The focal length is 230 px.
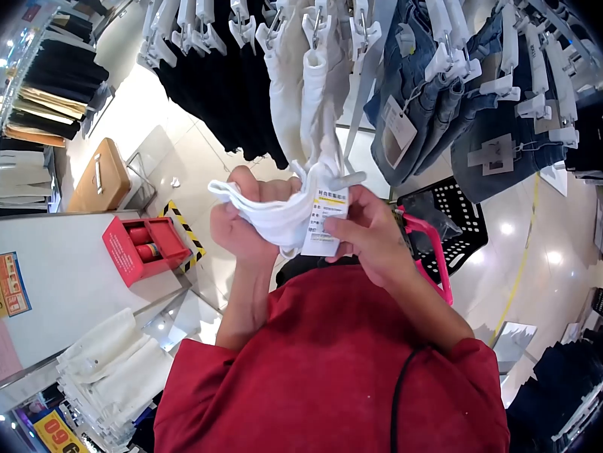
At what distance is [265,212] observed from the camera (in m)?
0.198

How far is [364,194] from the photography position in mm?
264

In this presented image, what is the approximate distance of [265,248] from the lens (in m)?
0.263

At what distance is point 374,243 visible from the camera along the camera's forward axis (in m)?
0.238

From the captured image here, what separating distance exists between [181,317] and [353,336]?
1.790m

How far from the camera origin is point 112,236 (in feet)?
3.345

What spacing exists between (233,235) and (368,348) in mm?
207

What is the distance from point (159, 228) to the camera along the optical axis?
134.0 centimetres

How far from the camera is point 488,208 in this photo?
4.359 feet

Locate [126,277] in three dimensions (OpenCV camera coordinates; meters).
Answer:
(-0.991, 0.287, 1.011)

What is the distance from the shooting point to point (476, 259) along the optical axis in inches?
52.78

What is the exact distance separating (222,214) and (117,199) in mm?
1560

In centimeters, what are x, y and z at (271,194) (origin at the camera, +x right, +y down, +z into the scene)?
(-2.9, -3.1, 22.2)

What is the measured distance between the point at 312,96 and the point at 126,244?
1298 millimetres

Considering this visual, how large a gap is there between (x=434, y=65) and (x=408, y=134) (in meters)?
0.137

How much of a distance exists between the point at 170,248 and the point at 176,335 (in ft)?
2.784

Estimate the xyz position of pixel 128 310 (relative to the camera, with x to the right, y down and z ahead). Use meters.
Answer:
(-0.816, 0.397, 0.816)

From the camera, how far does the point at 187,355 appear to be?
28.0 centimetres
